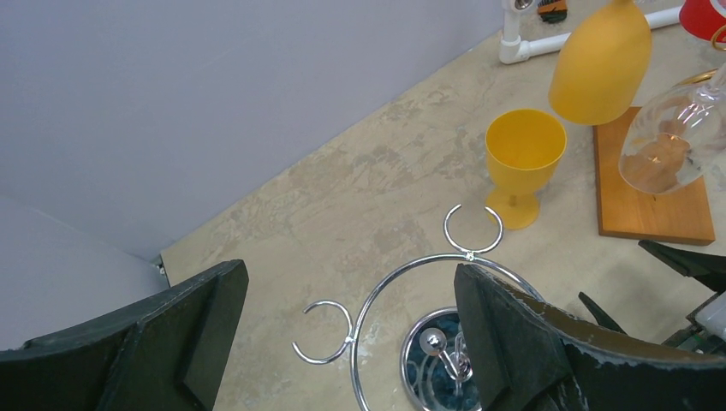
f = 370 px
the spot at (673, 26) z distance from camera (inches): 24.6
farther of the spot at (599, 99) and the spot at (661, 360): spot at (599, 99)
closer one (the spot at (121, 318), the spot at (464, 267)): spot at (121, 318)
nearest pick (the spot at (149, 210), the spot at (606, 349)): spot at (606, 349)
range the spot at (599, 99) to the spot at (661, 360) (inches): 14.7
